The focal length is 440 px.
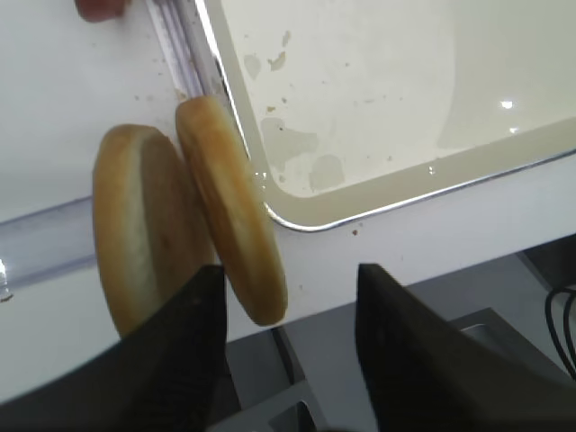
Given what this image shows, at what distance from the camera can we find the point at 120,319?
135 mm

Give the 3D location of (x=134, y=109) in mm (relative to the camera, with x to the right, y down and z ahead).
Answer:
(-75, -41, 214)

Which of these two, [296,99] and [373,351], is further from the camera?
[296,99]

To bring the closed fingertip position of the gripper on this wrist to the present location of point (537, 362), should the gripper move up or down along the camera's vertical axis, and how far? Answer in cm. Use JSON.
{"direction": "down", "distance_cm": 11.2}

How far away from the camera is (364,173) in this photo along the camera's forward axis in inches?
9.43

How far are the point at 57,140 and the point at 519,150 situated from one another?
0.234 metres

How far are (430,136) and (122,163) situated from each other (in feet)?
0.540

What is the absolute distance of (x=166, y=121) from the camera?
218mm

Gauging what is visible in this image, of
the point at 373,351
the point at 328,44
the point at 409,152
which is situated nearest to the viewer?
the point at 373,351

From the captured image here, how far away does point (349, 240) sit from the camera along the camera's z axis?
0.251 meters

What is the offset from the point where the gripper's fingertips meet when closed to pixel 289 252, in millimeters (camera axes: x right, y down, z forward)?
(-1, 4, 126)

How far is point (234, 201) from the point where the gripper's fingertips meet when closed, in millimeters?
35

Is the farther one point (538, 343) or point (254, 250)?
point (538, 343)

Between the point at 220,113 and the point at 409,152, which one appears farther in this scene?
the point at 409,152

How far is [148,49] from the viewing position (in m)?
0.209

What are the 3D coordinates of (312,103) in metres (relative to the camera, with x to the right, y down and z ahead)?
(0.012, -0.047, 0.225)

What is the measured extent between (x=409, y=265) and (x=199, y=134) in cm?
16.6

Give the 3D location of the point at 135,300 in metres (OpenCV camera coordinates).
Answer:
(-0.046, 0.032, 0.133)

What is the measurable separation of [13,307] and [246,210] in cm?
17.0

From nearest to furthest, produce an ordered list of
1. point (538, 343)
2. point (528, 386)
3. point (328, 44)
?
point (528, 386) → point (328, 44) → point (538, 343)

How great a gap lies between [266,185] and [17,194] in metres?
0.121

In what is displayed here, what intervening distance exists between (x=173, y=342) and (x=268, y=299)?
0.236 feet

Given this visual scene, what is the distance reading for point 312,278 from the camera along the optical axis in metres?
0.254

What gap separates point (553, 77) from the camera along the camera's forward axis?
242mm

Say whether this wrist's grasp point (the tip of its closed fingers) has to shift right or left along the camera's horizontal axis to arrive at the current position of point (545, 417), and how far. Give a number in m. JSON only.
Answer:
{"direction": "right", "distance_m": 0.029}

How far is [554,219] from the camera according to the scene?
267 mm

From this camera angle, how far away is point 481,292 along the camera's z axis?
511 millimetres
